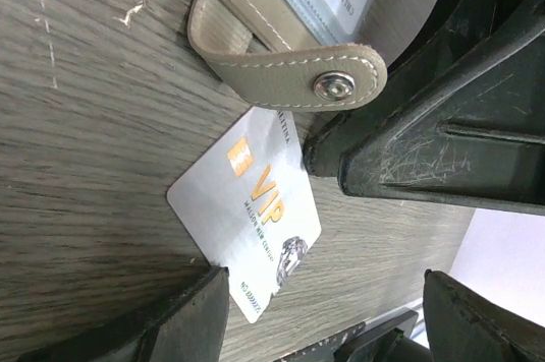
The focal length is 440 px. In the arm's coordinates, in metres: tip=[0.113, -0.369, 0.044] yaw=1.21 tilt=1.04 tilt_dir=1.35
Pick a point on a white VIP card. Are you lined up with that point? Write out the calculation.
White VIP card: at (241, 199)
Spot straight below the gripper: (251, 247)
Offset right in the picture ≈ 0.000 m
Offset up in the picture ≈ 0.023 m
Picture right, in the arm's axes = (cos(yaw), sin(yaw)) = (cos(1.21), sin(1.21)) = (0.353, 0.936)
Picture up, in the arm's axes = (-sin(yaw), cos(yaw)) = (-0.936, 0.353)
Move = offset right × picture right + offset up × picture up = 0.000 × (0.353, 0.936) + 0.023 × (-0.936, 0.353) = (-0.022, 0.008) m
New position = tip + move = (0.113, -0.369) + (-0.022, 0.008) = (0.091, -0.361) m
Distance to move = √((-0.022)² + 0.008²) = 0.023 m
Lined up (within 0.02 m)? 0.023 ≥ 0.02, so no
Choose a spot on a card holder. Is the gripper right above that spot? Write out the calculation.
Card holder: at (307, 76)
Spot straight below the gripper: (251, 247)
Offset right in the picture ≈ -0.003 m
Offset up in the picture ≈ 0.073 m
Picture right, in the arm's axes = (cos(yaw), sin(yaw)) = (cos(1.21), sin(1.21)) = (0.353, 0.936)
Picture up, in the arm's axes = (-sin(yaw), cos(yaw)) = (-0.936, 0.353)
Move = offset right × picture right + offset up × picture up = -0.003 × (0.353, 0.936) + 0.073 × (-0.936, 0.353) = (-0.069, 0.023) m
New position = tip + move = (0.113, -0.369) + (-0.069, 0.023) = (0.044, -0.346) m
Distance to move = √((-0.069)² + 0.023²) = 0.073 m
Lined up (within 0.02 m)? 0.073 ≥ 0.02, so no
